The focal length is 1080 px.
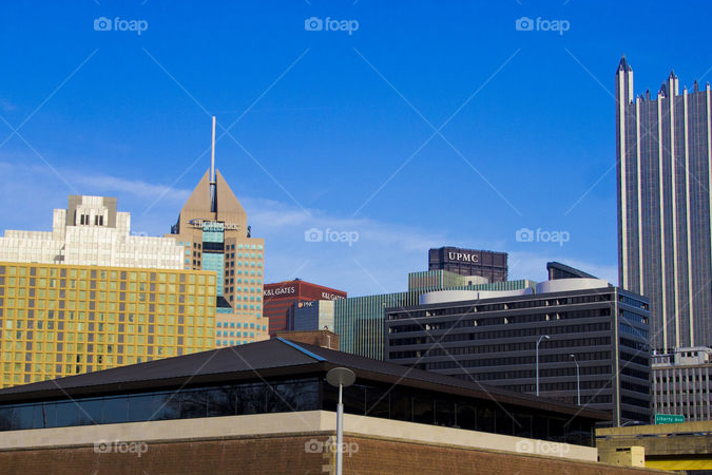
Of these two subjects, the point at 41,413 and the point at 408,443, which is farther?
the point at 41,413

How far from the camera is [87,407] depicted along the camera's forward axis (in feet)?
165

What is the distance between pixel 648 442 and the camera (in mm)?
72558

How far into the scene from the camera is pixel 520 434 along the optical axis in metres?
52.6

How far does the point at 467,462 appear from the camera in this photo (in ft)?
153

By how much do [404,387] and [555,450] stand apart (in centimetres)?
1201

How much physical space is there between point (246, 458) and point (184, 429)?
4.56 m

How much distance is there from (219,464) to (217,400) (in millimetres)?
3194

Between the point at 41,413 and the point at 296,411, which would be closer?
the point at 296,411

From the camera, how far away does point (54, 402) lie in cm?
5166

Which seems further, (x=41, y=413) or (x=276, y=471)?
(x=41, y=413)

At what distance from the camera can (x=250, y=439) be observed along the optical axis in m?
43.5

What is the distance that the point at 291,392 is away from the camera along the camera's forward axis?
44.0 metres

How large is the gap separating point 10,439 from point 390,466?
21276 mm

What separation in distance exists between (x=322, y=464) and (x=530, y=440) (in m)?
15.3

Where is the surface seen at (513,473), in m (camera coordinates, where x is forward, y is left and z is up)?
(48.86, -7.11, -10.70)

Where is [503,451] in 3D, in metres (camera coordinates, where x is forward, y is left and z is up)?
(49.17, -6.73, -9.75)

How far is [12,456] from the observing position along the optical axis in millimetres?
51427

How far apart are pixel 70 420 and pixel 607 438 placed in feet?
141

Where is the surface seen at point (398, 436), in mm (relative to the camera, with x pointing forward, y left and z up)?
(45456, -1782, -8425)

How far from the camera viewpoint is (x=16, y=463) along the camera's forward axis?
5106cm
